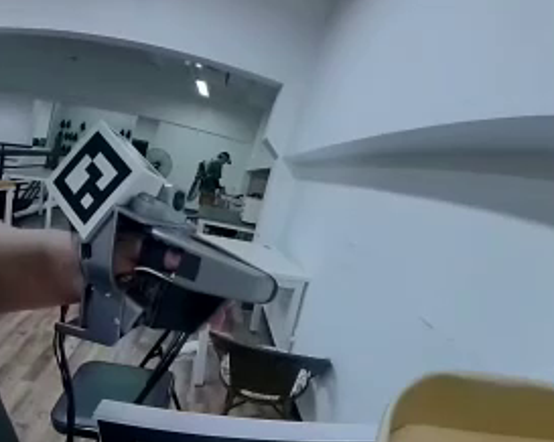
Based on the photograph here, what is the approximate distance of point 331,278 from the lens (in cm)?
152.8

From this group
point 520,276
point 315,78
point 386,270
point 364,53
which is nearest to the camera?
point 520,276

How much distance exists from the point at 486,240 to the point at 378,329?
51.8 cm

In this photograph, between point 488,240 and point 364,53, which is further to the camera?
point 364,53

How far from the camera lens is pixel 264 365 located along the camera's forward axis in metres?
1.09

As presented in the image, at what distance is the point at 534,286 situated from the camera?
0.46m

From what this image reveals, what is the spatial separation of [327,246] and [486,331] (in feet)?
3.83

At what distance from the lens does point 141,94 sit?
609.3cm

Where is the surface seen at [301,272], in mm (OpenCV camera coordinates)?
(146, 320, 1958)

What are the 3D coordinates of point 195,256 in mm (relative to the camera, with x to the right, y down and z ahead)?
(-57, 23, 226)

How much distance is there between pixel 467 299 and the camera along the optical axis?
2.061 ft

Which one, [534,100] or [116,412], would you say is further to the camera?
[534,100]

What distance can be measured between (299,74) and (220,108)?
11.472 feet

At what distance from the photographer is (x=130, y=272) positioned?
240 mm

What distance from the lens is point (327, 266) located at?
162.0 cm

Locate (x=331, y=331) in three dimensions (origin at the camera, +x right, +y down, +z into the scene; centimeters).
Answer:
(23.8, 50.7, 136.1)

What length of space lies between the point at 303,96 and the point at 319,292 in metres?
1.94

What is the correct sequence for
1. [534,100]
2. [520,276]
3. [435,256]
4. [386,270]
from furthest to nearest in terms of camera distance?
1. [386,270]
2. [435,256]
3. [520,276]
4. [534,100]

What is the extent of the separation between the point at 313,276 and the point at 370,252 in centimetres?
65.7

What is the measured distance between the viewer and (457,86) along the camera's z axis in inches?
26.22

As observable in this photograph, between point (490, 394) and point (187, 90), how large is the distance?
678.0 cm

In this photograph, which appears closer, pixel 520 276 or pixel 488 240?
pixel 520 276

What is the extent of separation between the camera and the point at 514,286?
0.51 metres
